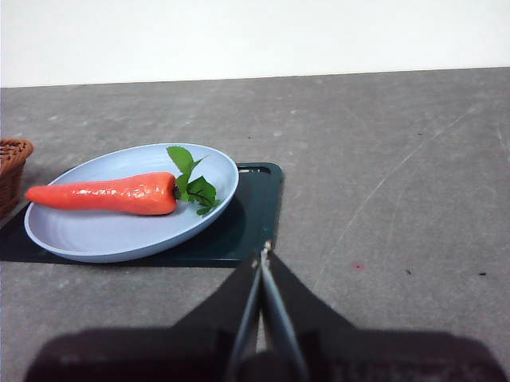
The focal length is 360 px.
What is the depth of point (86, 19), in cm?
72.5
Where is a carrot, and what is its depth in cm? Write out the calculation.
Location: (142, 194)
Endpoints: (26, 197), (172, 192)
Span in pixels = sqrt((172 - 26)^2 + (197 - 192)^2) = 146 px
Real span ≈ 13.9 cm
Distance = focal length * real span / span in pixels = 360 * 13.9 / 146 = 34.3 cm
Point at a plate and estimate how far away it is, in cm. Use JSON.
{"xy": [89, 236], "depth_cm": 33.6}
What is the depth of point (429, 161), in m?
0.41
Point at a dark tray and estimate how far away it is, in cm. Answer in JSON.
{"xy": [240, 232], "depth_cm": 33.0}
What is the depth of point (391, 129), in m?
0.49
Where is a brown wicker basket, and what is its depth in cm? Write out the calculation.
Location: (14, 150)
Endpoints: (16, 138), (16, 204)
Span in pixels = 204 - 138 = 66 px
Real span ≈ 7.3 cm
Distance = focal length * real span / span in pixels = 360 * 7.3 / 66 = 39.8 cm
